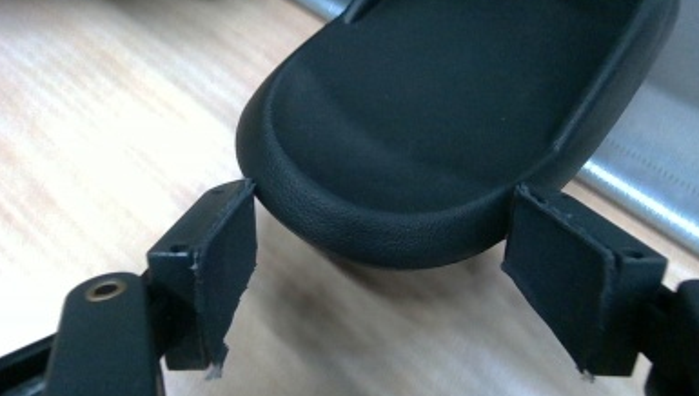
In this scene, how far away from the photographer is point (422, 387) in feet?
0.37

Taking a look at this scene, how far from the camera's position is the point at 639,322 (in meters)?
0.07

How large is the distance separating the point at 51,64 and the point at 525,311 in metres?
0.20

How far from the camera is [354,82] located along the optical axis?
13.4cm

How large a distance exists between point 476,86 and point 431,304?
0.243 feet

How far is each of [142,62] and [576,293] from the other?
0.17m

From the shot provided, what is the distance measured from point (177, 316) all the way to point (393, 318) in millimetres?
73

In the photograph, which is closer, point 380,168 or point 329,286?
point 380,168

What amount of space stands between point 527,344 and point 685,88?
166 mm

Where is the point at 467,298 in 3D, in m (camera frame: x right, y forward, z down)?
(0.038, 0.129, 0.033)

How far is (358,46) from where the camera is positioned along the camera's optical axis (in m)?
0.15

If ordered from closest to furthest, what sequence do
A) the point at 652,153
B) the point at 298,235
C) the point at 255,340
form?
the point at 298,235, the point at 255,340, the point at 652,153

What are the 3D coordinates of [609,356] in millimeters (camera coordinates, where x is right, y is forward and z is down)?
(45, 69, 27)

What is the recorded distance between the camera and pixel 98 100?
0.496 feet

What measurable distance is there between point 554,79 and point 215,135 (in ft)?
0.40

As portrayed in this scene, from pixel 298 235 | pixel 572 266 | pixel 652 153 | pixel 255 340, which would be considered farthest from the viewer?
pixel 652 153

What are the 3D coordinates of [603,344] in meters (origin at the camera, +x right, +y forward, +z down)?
(0.043, 0.068, 0.025)

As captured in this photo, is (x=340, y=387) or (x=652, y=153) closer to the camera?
(x=340, y=387)

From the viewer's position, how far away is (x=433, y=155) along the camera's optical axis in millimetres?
109

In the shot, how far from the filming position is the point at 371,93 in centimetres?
13.1

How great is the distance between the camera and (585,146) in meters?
0.10

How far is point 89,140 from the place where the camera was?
141mm
